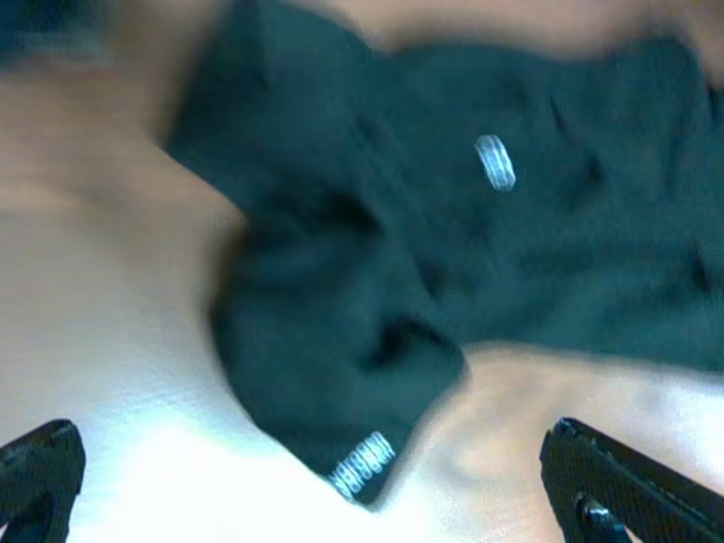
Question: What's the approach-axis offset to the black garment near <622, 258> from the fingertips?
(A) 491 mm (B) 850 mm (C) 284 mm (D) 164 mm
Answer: (C) 284 mm

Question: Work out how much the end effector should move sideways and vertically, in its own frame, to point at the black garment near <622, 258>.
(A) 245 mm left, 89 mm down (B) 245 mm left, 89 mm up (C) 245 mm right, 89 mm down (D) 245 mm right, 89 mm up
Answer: (C) 245 mm right, 89 mm down

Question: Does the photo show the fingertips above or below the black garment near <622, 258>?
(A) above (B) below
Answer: (B) below

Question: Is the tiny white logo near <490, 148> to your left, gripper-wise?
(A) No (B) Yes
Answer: (A) No

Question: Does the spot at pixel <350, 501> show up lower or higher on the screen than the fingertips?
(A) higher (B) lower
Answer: (B) lower

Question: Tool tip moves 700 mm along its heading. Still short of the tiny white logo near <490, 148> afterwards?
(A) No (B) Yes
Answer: (A) No

